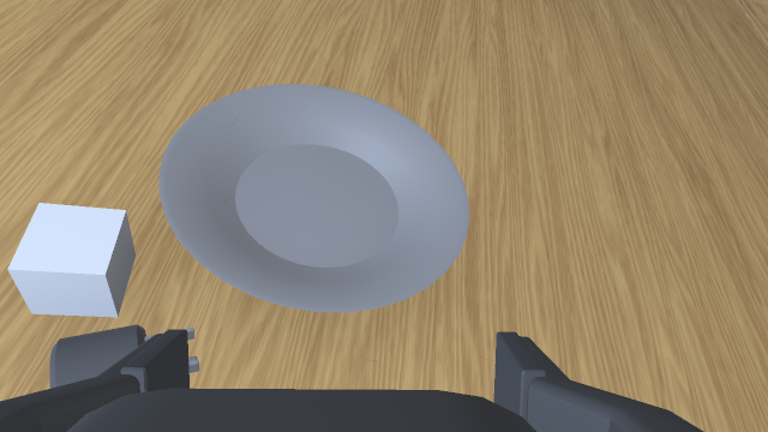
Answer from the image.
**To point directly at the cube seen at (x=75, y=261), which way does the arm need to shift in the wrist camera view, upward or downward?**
Up

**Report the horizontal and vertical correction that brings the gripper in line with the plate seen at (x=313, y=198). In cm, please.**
Left by 2.3 cm, then up by 3.8 cm

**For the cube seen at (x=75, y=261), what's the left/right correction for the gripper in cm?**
Left by 9.7 cm

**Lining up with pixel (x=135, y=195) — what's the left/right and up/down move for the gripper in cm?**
Left by 10.5 cm, then up by 4.2 cm

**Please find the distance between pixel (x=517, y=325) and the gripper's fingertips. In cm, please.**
12.4 cm

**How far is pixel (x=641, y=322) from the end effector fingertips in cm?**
18.8 cm

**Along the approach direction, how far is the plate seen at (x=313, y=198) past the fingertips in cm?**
11.9 cm

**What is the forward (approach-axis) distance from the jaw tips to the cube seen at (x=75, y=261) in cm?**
3.7 cm

